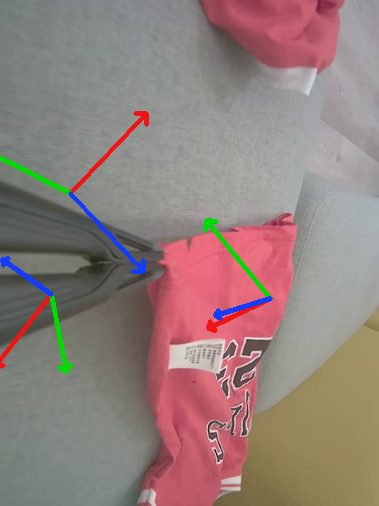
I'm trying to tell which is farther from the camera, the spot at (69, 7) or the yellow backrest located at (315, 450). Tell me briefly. I think the yellow backrest located at (315, 450).
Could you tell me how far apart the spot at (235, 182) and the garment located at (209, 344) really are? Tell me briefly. Best guess: 14.2 cm.
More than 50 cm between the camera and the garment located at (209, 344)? no
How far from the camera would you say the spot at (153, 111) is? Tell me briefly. It's about 15.0 cm away.
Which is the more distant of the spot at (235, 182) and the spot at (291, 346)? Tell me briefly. The spot at (291, 346) is the more distant one.
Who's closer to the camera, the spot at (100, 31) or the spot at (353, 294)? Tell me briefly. That would be the spot at (100, 31).
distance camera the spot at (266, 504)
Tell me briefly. Approximately 50.7 cm.
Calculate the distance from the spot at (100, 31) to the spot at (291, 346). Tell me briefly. Straight line: 58.8 cm.
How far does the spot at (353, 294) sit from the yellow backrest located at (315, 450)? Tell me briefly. roughly 40.3 cm
